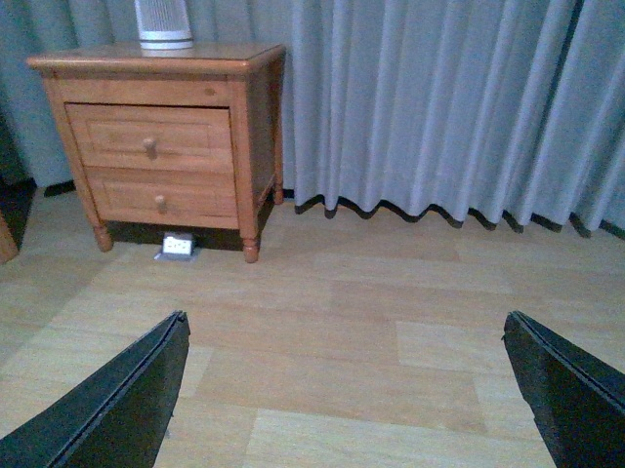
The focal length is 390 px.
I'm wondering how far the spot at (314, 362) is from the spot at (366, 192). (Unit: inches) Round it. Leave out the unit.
22
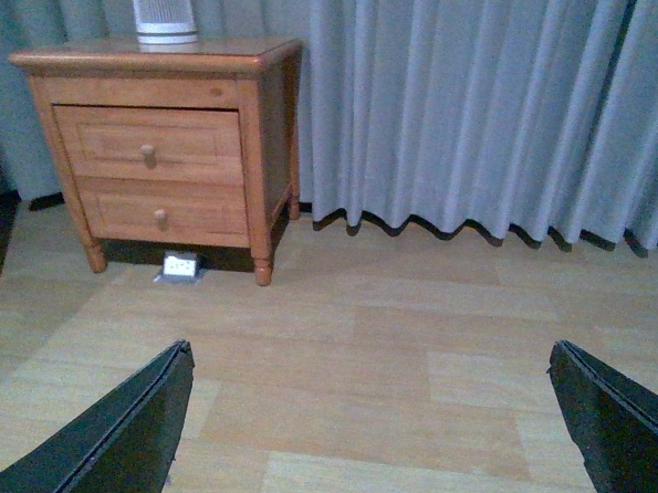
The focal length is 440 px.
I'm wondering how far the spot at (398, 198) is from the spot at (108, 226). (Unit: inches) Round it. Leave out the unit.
28
